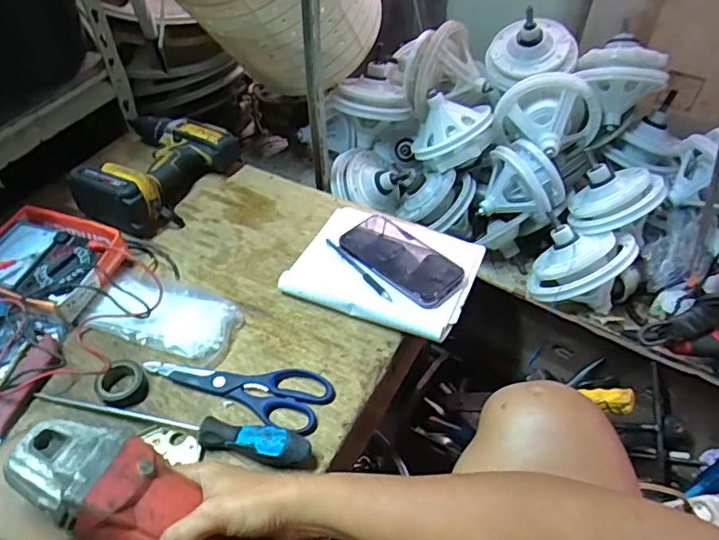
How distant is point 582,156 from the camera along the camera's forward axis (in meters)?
0.91

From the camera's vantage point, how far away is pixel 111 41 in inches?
34.50

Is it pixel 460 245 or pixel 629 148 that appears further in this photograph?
pixel 629 148

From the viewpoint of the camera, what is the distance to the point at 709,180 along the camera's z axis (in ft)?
2.66

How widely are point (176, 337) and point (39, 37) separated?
0.56 m

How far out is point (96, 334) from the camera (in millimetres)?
647

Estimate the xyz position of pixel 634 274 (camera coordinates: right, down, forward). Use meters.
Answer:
(0.425, 0.007, 0.850)

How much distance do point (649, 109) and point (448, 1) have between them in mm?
507

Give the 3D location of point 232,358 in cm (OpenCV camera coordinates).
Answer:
(-14.6, 10.1, 63.0)

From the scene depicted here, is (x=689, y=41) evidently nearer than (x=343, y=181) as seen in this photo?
No

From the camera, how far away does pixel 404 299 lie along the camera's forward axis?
66.7 cm

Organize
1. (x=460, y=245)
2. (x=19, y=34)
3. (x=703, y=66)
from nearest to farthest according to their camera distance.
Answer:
(x=460, y=245) → (x=19, y=34) → (x=703, y=66)

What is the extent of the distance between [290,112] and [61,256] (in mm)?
527

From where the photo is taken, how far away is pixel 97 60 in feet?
2.92

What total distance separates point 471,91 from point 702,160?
0.36 m

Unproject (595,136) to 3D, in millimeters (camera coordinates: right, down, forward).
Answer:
(381, -216, 887)

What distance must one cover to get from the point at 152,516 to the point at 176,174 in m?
0.54

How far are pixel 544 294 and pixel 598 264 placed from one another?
90mm

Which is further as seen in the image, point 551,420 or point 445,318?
point 445,318

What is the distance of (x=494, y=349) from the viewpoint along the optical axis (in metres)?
0.86

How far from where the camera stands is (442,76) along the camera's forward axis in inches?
36.30

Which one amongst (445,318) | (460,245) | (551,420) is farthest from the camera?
(460,245)

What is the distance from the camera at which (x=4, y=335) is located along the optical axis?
0.62 meters
